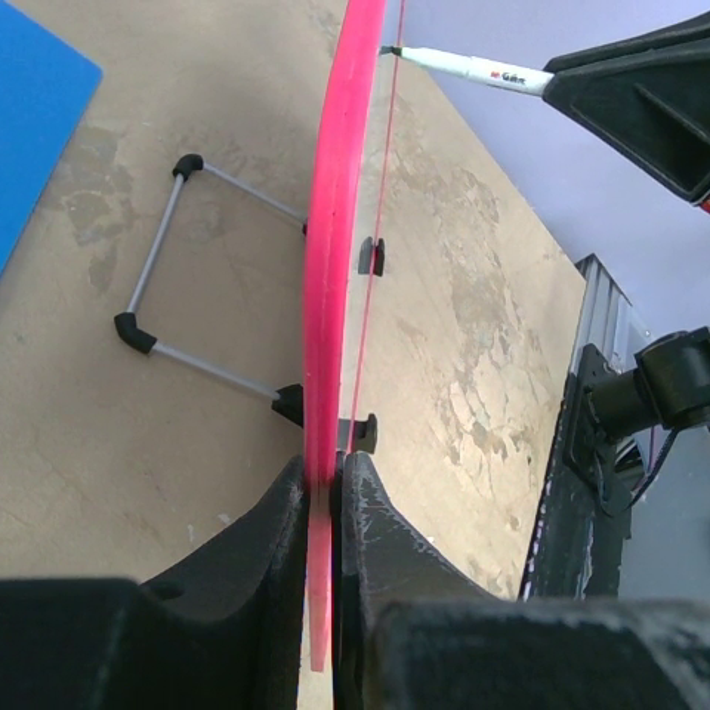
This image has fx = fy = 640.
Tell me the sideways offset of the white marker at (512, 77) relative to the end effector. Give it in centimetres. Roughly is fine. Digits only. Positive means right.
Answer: 7
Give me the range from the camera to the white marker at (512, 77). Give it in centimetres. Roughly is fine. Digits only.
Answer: 26
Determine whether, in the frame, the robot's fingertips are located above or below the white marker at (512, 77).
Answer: below
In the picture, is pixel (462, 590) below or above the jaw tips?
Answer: below
